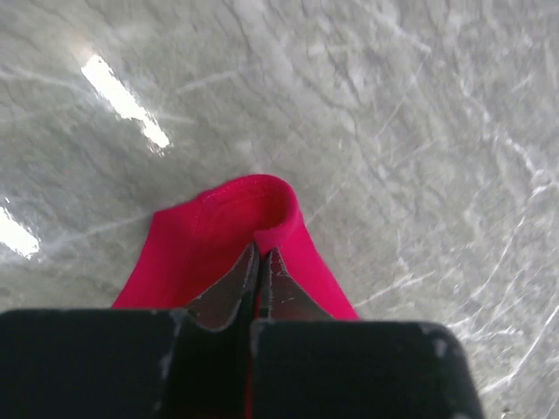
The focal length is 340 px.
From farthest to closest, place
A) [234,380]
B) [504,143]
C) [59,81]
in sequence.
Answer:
1. [504,143]
2. [59,81]
3. [234,380]

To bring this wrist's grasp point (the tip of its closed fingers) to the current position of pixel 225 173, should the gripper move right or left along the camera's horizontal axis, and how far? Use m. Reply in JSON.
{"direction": "left", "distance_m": 0.020}

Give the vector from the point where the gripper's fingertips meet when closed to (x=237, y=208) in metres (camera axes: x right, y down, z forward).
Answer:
(-0.015, -0.019, 0.023)

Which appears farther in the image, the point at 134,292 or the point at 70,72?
the point at 134,292

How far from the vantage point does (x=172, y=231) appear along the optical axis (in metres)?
0.161

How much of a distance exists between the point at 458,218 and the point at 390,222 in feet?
0.217

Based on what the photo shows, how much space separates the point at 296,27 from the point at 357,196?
99mm

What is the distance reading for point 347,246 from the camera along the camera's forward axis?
0.210m

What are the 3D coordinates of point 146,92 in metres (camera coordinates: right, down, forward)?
(-0.057, -0.051, 0.147)

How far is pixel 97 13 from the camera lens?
134 mm

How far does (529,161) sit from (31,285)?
34.7 centimetres

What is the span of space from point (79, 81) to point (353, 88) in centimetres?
13.5

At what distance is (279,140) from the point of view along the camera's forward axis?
0.583ft

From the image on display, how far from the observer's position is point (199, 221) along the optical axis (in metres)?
0.165

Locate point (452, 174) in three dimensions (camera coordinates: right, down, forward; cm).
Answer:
(12.3, -2.7, 24.0)

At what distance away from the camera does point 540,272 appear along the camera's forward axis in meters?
0.317

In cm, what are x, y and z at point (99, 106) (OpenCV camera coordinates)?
(-7.4, -4.3, 14.0)

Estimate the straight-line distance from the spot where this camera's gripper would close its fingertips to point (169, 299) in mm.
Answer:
52

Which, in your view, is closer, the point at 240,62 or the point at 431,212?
the point at 240,62

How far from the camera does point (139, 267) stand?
0.518 feet

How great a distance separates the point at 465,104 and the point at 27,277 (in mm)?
270

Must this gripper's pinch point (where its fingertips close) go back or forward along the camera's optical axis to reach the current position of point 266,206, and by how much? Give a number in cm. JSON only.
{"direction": "forward", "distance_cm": 2.6}

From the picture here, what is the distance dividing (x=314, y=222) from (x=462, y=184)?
0.127m

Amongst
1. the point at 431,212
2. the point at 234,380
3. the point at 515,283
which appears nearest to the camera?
the point at 234,380

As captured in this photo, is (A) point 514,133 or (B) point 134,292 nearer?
(B) point 134,292

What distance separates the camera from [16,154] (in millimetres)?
131

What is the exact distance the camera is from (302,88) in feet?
0.586
